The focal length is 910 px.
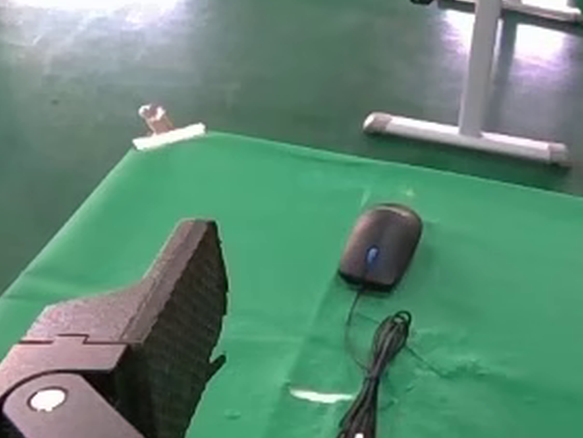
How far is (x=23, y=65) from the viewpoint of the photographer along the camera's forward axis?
248.6 centimetres

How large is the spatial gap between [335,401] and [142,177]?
0.359 metres

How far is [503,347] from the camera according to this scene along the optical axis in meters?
0.715

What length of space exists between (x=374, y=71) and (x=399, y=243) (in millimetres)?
1705

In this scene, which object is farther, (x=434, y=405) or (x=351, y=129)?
(x=351, y=129)

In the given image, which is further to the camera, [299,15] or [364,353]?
[299,15]

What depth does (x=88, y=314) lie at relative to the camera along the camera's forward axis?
13.4 centimetres

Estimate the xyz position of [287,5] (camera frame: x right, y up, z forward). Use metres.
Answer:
(-0.004, 0.657, 2.809)

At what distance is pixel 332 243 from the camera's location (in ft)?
2.741

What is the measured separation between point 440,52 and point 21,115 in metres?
1.109

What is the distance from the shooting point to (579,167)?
7.154 ft

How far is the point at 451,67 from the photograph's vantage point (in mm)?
2483

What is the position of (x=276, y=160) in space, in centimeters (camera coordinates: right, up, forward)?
(-1.1, 6.0, 95.3)

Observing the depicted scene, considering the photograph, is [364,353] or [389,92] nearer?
[364,353]

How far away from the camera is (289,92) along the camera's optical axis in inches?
93.35

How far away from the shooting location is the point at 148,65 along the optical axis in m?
2.485

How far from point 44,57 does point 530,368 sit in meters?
2.082
